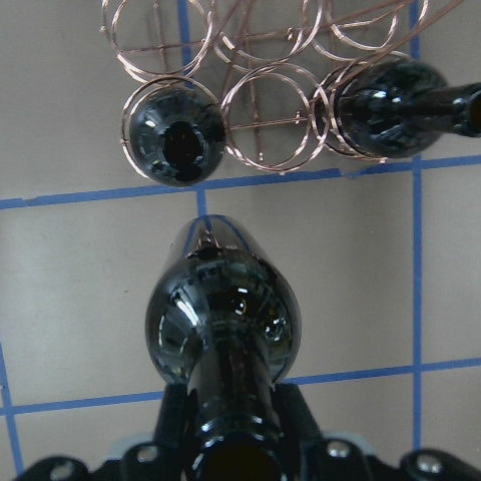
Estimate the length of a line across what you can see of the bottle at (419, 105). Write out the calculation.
True size ≈ 6.2 cm
Endpoints: (407, 60), (431, 145)
Size in the image = √((431 − 407)² + (145 − 60)²) = 88 px
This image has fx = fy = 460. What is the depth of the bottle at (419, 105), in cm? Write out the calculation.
Distance = focal length × true size / size in the image = 460 × 6.2 / 88 = 32.4 cm
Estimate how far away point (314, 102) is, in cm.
42.8
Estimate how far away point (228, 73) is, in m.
0.469
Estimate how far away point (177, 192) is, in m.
0.496
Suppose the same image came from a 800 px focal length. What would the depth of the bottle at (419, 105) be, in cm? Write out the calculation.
Distance = focal length × true size / size in the image = 800 × 6.2 / 88 = 56.4 cm
